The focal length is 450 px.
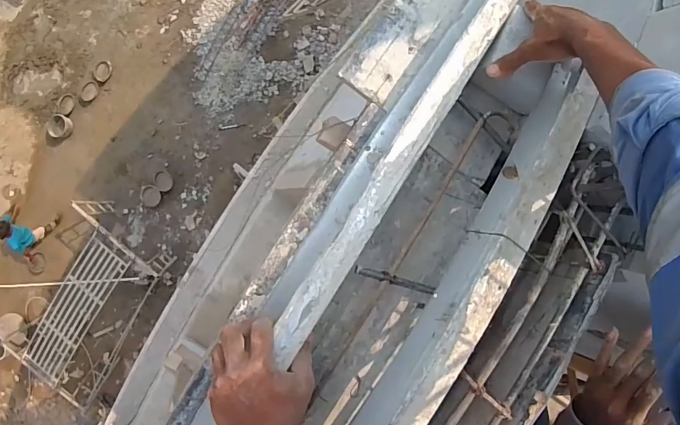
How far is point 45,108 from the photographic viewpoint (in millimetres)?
4563

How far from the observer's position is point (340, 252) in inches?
17.80

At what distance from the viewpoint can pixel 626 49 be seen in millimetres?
315

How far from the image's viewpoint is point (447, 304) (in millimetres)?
468

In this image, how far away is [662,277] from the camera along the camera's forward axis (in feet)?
0.638

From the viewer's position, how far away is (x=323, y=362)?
53.1 cm

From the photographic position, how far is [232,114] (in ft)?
18.370

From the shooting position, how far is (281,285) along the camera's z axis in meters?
0.507

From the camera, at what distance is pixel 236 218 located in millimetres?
3083
